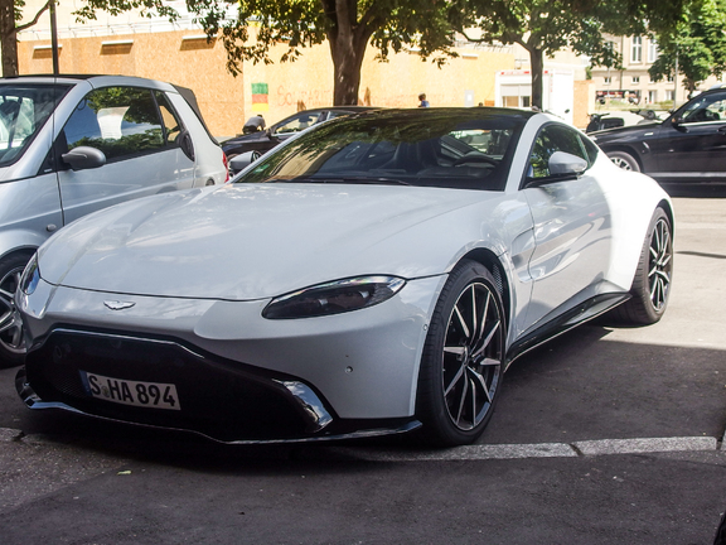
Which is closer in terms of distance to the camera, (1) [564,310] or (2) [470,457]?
(2) [470,457]

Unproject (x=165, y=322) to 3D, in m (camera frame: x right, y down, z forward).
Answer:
(-0.69, 0.18, 3.28)

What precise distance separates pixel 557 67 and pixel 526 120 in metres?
40.8

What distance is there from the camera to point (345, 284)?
3.31 metres

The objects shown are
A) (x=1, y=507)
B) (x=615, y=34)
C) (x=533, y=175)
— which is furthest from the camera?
(x=615, y=34)

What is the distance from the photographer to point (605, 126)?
1238 inches

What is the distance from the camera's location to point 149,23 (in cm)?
3745

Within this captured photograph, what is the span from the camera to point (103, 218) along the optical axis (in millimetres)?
4216

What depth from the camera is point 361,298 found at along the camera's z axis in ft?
10.8

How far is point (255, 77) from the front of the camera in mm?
34495

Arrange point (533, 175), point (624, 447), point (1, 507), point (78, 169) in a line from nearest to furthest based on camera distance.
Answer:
point (1, 507) → point (624, 447) → point (533, 175) → point (78, 169)

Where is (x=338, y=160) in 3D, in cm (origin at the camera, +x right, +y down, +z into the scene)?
(-13, -58, 485)

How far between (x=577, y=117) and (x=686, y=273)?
55.2 m

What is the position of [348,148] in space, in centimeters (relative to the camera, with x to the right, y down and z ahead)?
(-8, -66, 494)

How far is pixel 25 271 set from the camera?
13.1ft

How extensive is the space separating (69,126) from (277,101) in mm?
30303

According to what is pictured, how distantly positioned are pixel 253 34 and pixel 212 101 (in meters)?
2.94

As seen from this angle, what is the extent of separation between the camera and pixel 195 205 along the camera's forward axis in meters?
4.34

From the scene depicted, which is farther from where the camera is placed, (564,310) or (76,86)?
(76,86)

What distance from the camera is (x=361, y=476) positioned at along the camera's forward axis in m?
3.42

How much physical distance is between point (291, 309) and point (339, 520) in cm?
74

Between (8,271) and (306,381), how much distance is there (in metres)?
2.49

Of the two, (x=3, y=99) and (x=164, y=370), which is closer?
(x=164, y=370)
